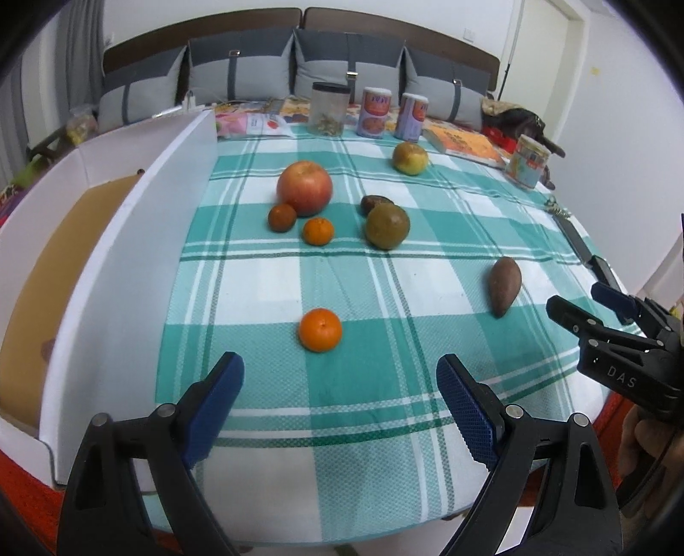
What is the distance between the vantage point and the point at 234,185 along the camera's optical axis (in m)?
0.341

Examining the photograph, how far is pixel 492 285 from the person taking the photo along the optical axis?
0.249 metres

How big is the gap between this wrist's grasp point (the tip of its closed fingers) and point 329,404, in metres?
0.065

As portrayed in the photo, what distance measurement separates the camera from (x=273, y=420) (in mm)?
159

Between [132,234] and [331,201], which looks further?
[331,201]

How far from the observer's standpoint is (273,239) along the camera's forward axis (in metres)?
0.274

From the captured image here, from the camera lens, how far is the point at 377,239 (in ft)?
0.881

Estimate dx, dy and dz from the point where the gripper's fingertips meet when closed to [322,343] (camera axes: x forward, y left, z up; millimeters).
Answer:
(55, 11, -9)

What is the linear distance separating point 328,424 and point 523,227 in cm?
43.7

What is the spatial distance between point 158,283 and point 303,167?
0.199m

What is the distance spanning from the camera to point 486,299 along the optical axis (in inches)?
10.00

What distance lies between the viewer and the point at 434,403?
177 mm

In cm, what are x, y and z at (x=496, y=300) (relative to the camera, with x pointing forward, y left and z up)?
(23.7, -16.2, -1.8)

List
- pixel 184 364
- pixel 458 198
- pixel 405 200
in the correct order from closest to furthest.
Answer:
pixel 184 364
pixel 405 200
pixel 458 198

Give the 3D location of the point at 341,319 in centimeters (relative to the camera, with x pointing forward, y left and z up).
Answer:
(21.9, -0.3, -3.0)

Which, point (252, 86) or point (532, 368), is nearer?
point (532, 368)

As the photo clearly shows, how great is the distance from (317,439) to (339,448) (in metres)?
0.016

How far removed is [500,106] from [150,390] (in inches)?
70.05

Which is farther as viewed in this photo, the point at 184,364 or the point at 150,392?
the point at 184,364

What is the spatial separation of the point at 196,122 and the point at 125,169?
0.700 ft

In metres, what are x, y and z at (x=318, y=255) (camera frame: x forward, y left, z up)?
(0.265, 0.020, 0.028)

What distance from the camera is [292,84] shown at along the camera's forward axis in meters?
1.043

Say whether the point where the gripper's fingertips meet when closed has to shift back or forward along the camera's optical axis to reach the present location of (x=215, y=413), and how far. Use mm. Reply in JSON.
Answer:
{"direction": "back", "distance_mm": 54}

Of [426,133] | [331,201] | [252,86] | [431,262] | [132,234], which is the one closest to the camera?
[132,234]

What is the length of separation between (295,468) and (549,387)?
0.245 meters

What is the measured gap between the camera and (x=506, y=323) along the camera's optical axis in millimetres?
235

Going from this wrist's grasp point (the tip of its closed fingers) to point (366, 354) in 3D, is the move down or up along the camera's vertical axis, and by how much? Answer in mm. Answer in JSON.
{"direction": "down", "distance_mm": 21}
